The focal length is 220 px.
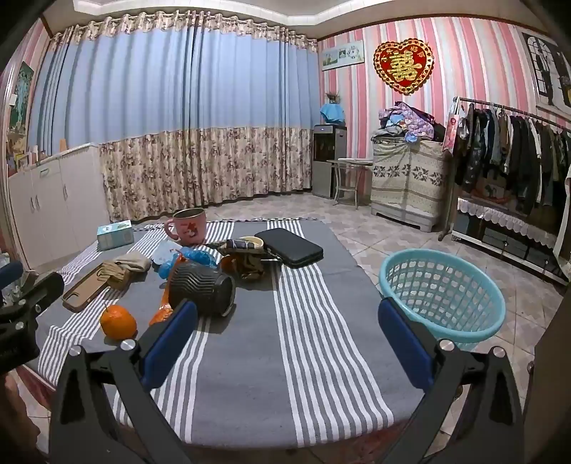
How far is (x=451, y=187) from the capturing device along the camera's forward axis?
5.490ft

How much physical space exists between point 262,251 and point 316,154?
2.903 metres

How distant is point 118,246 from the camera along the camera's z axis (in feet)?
1.515

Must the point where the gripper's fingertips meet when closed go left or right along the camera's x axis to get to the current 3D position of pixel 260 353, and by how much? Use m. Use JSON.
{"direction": "left", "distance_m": 0.030}

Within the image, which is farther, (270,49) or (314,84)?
(314,84)

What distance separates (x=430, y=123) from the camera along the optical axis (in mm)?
1634

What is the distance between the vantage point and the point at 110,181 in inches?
65.98

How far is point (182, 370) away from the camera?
7.18 inches

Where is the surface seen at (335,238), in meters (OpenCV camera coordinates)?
(0.117, 0.010, 0.513)

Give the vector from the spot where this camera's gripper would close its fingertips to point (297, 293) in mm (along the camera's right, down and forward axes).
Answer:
(15, 52, 194)

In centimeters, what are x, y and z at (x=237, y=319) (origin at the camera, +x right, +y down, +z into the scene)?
(-6.4, 11.2, 26.7)

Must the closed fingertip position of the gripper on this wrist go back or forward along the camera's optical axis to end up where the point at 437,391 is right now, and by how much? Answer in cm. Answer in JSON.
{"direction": "back", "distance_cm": 9.0}

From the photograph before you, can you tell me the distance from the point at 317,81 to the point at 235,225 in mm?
3232

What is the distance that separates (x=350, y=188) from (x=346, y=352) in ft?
8.712

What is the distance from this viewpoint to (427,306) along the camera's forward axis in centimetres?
40.2

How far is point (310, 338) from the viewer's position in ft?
0.781

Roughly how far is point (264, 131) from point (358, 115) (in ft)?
4.191

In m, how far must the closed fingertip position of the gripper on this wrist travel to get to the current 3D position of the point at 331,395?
0.131

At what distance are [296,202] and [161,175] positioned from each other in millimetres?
1627

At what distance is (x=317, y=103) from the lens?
289.0cm

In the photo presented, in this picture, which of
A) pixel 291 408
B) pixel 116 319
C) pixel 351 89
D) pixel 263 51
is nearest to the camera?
pixel 291 408

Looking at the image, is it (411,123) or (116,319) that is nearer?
(116,319)

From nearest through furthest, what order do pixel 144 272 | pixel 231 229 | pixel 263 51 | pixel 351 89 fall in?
1. pixel 144 272
2. pixel 231 229
3. pixel 263 51
4. pixel 351 89

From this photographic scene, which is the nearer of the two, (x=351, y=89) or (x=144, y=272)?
(x=144, y=272)

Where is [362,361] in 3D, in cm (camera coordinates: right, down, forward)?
(8.2, 13.8, 20.0)

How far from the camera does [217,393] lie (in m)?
0.164

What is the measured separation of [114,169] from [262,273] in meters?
2.316
